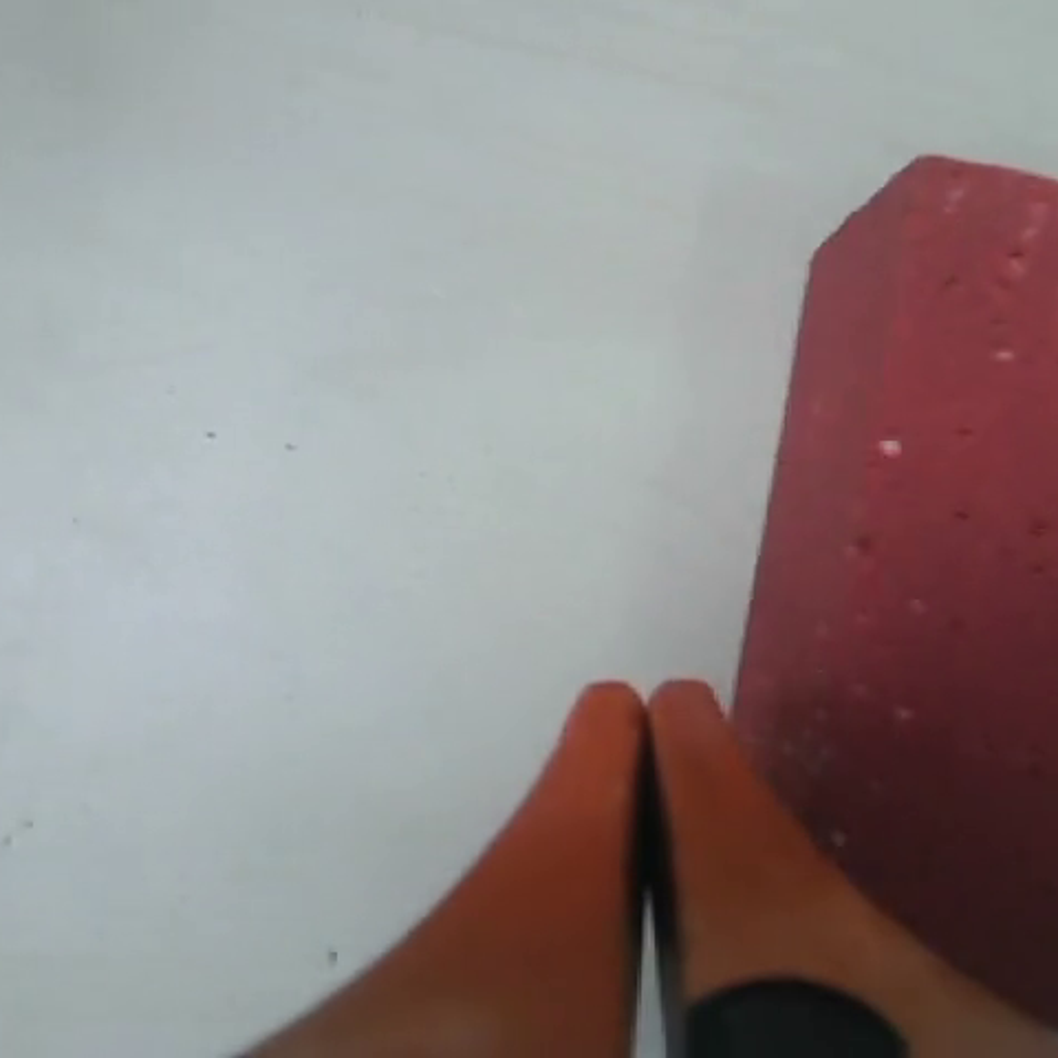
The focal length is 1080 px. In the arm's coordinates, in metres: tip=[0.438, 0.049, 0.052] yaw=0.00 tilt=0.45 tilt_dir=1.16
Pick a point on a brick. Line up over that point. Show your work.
Brick: at (1041, 693)
Where the gripper would land: (567, 685)
Error right in the image ≈ 0.061 m
Error up in the image ≈ 0.004 m
Image right, in the arm's axes = (cos(yaw), sin(yaw)) = (cos(0.00), sin(0.00)) = (1.000, 0.000)
Image up, in the arm's axes = (-sin(yaw), cos(yaw)) = (0.000, 1.000)
Move = error right × image right + error up × image up = 0.061 × (1.000, 0.000) + 0.004 × (0.000, 1.000) = (0.061, 0.004) m
Target = tip + move = (0.438, 0.049) + (0.061, 0.004) = (0.499, 0.053) m
Length of the move = √(0.061² + 0.004²) = 0.061 m
Lined up before moving (within 0.02 m)? 0.061 ≥ 0.02, so no
